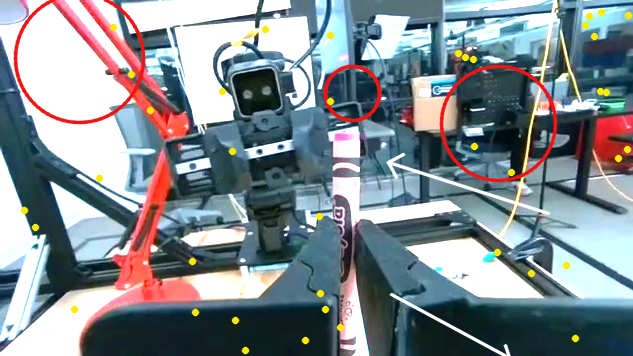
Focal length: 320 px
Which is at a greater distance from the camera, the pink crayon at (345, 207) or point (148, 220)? point (148, 220)
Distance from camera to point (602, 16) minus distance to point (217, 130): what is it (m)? about 3.47 meters
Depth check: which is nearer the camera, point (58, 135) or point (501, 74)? point (501, 74)
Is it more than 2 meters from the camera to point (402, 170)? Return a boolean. true
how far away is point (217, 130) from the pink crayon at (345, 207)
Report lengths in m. about 0.20 meters
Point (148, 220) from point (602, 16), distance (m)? about 5.21 meters
